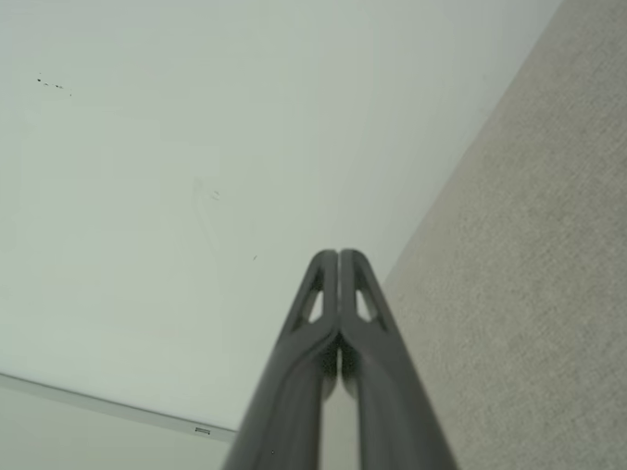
Please tell me the depth of the spot at pixel (455,399) as seen from the camera. In mm, please. Digits only.
Answer:
294
Is the spot at pixel (245,40) out past 900 mm from the camera?
Answer:
no
Seen from the camera, which is farther off, the spot at pixel (178,319) or the spot at pixel (217,174)?
Answer:
spot at pixel (178,319)
Who is nearer to the camera, the spot at pixel (103,249) or the spot at pixel (23,372)?
Answer:
spot at pixel (103,249)
From the camera, how far is the spot at pixel (487,24)? In mm, please. Digits only.
Answer:
527
How far from the spot at pixel (245,40) is the spot at pixel (178,319)? In mm, please. Digits only.
Answer:
566
How distant is the spot at pixel (23,372) from the spot at pixel (487,24)? In mm, please. Digits only.
Answer:
1179
